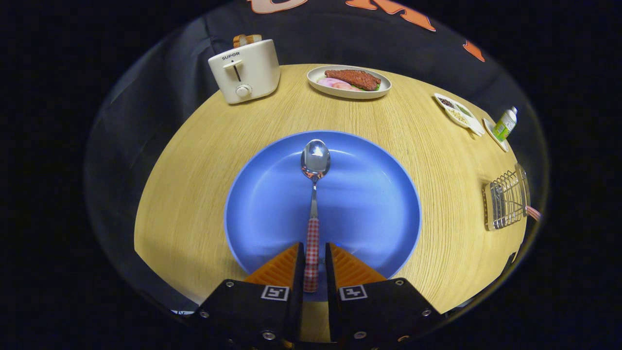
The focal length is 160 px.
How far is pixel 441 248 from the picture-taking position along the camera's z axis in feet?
0.453

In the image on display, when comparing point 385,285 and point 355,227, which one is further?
point 355,227

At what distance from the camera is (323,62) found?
19.00 inches

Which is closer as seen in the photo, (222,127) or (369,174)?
(369,174)

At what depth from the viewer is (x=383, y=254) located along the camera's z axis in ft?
0.445

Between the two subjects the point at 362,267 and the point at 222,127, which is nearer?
the point at 362,267

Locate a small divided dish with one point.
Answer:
[457, 113]

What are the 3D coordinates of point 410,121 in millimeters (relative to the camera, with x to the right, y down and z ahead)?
(182, -130, 243)

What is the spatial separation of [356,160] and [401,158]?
0.245 feet

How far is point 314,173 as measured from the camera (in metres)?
0.181

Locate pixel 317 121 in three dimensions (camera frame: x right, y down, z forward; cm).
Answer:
(0.3, -11.3, 24.8)

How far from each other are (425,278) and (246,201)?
24.7 cm

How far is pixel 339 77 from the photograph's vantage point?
0.297 metres

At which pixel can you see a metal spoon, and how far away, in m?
(314,163), 0.182 m

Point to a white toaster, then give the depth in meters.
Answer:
(245,70), 0.208 meters

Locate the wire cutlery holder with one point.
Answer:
(505,200)

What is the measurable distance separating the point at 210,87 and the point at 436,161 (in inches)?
36.09

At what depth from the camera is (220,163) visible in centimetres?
21.5

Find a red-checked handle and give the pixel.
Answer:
(533, 212)

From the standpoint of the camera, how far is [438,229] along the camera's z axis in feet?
0.498

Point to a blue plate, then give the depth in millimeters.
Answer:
(369, 204), 168 millimeters

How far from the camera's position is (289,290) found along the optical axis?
0.066 metres
